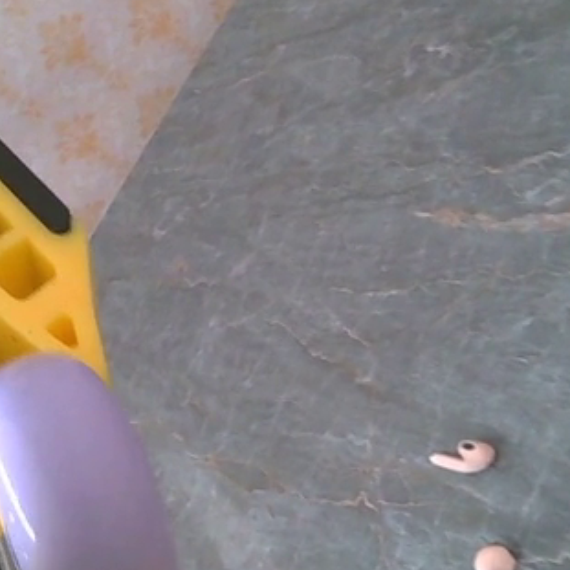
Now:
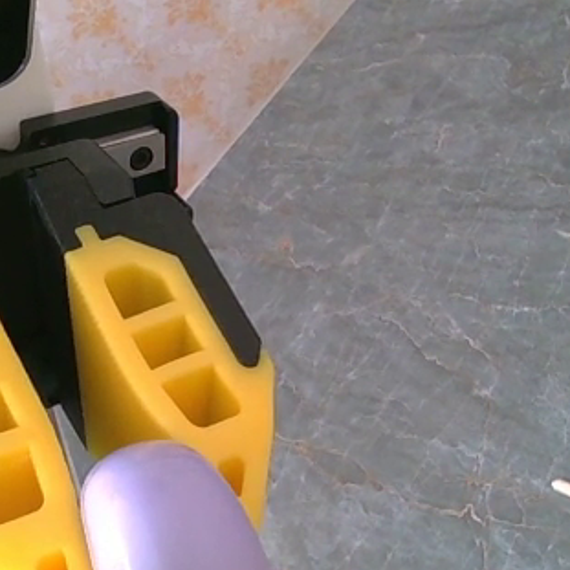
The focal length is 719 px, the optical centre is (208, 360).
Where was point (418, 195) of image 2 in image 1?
[291, 198]
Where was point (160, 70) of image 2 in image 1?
[48, 116]
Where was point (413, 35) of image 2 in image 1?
[274, 47]
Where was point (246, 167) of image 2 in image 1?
[140, 197]
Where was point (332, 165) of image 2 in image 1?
[215, 182]
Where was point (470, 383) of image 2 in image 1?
[352, 373]
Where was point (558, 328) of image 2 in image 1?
[423, 306]
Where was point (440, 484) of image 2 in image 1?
[335, 477]
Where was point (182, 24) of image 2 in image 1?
[61, 68]
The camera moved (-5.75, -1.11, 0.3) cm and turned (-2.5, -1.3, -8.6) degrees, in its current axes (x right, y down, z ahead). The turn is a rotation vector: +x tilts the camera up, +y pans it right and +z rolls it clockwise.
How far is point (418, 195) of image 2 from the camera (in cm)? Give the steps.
In image 1: (291, 198)
Lens distortion: small
Without the rotation = (291, 198) rotated by (2.5, 1.3, 8.6) degrees = (334, 180)
Shift in x = 334 - 418 = -84 px
Pixels from centre = 334 - 208 = 126 px
Depth = (focal length * move right - pixels from centre * move ahead) / shift = (719 * (-5.75) - 126 * 0.3) / (-84) = (-4134.25 - 37.8) / (-84) = -4172.05 / (-84) = 49.7 cm
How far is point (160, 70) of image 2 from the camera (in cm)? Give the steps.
In image 1: (48, 116)
Lens distortion: small
Without the rotation = (48, 116) rotated by (2.5, 1.3, 8.6) degrees = (104, 61)
Shift in x = 104 - 160 = -56 px
Pixels from centre = 104 - 208 = -104 px
Depth = (focal length * move right - pixels from centre * move ahead) / shift = (719 * (-5.75) - (-104) * 0.3) / (-56) = (-4134.25 - (-31.2)) / (-56) = -4103.05 / (-56) = 73.3 cm
